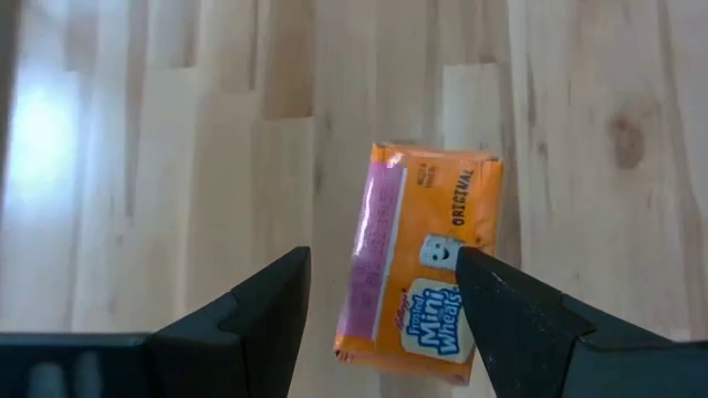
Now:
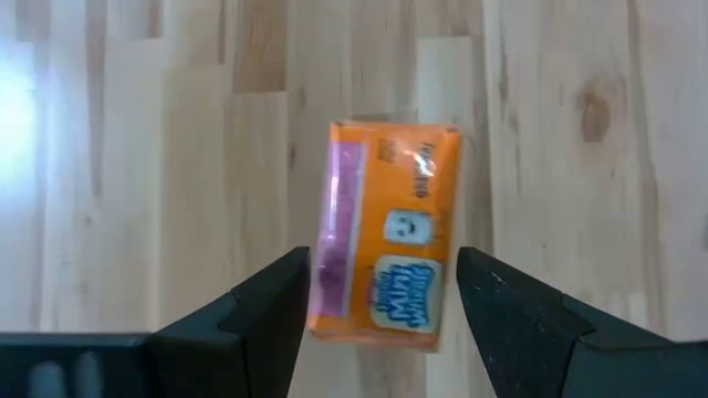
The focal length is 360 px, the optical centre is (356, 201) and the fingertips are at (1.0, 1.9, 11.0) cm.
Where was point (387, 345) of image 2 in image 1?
[415, 373]
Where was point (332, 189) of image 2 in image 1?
[368, 210]
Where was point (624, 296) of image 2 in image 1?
[667, 330]
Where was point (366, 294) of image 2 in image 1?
[397, 317]
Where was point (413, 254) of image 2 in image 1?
[446, 279]
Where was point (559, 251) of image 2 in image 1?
[593, 282]
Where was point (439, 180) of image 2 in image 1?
[478, 208]
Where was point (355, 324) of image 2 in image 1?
[383, 347]
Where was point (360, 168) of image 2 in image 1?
[398, 191]
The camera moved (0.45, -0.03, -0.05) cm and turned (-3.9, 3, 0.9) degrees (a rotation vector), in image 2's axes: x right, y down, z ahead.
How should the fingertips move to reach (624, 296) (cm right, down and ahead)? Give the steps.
In image 1: (667, 330)
Lens distortion: small
Corrected for the turn = (667, 330) rotated by (3.9, -3, -0.9) degrees = (631, 294)
Shift in x = 631 - 624 = 7 px, too small to triangulate
Depth ~ 21.7 cm
Right of the camera ~ 16.4 cm
Down from the camera ~ 5.8 cm
Offset = (right, down, depth) - fingertips = (16.4, 5.8, 21.7) - (1.0, 1.9, 11.0) = (15.4, 3.9, 10.7) cm
Between the fingers? no
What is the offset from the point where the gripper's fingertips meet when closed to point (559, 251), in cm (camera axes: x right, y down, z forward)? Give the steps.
In image 1: (593, 282)
Lens distortion: small
Corrected for the turn = (593, 282) rotated by (3.9, -3, -0.9) degrees = (565, 251)
Shift in x = 565 - 559 = 6 px, too small to triangulate
Depth ~ 22.2 cm
Right of the camera ~ 12.7 cm
Down from the camera ~ 3.1 cm
Offset = (right, down, depth) - fingertips = (12.7, 3.1, 22.2) - (1.0, 1.9, 11.0) = (11.7, 1.2, 11.2) cm
Between the fingers? no
